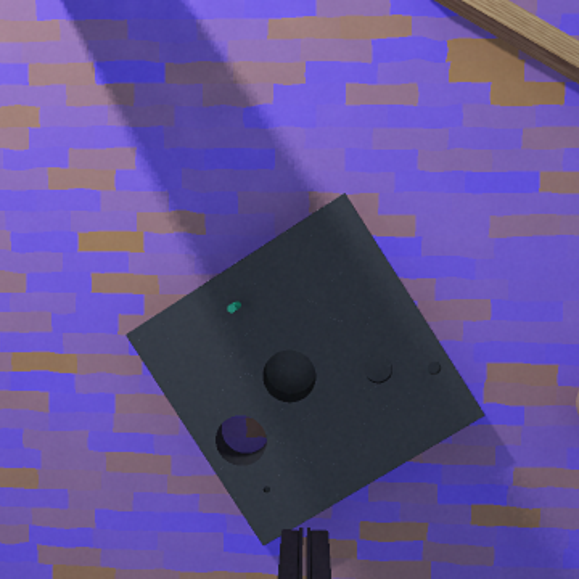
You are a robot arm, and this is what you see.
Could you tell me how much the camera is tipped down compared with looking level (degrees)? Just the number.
85

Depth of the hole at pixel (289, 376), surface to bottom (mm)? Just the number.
23

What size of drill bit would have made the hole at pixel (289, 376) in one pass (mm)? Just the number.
39

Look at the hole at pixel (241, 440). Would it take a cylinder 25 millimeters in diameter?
Yes.

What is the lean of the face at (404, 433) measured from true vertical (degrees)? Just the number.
90

